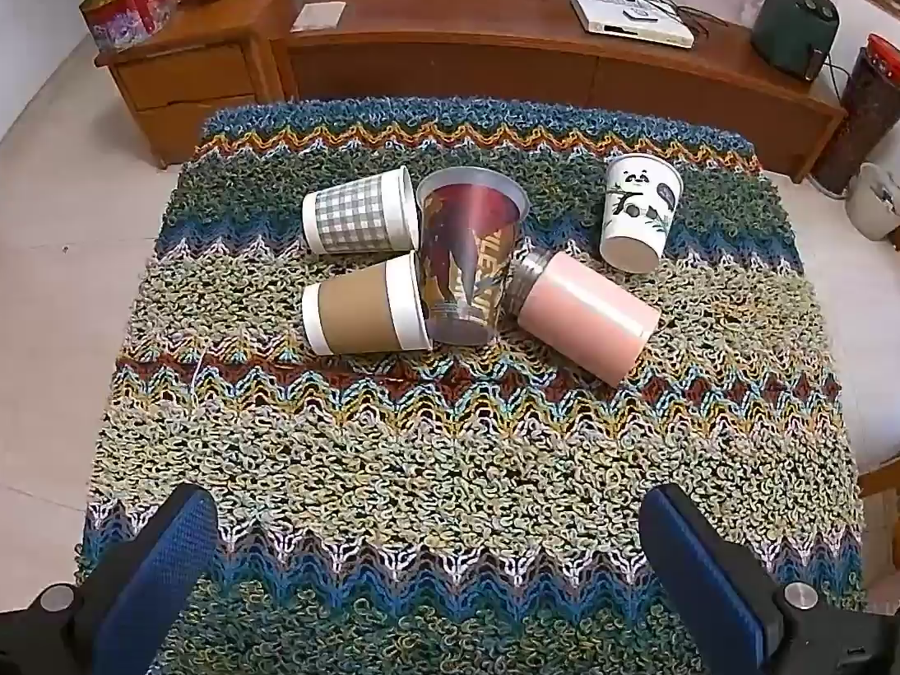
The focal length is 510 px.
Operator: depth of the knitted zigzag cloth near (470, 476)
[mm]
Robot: The camera is 340 millimetres from the knitted zigzag cloth near (470, 476).
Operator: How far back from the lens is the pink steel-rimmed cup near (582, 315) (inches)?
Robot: Looks like 13.0 inches.
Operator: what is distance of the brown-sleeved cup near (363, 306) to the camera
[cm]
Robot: 33.6 centimetres or so.
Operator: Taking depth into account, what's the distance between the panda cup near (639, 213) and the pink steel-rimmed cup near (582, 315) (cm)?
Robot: roughly 11.3 centimetres
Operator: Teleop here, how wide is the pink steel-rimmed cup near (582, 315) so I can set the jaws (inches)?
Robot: Looks like 2.5 inches.
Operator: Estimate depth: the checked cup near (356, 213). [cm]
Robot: 37.7 centimetres.
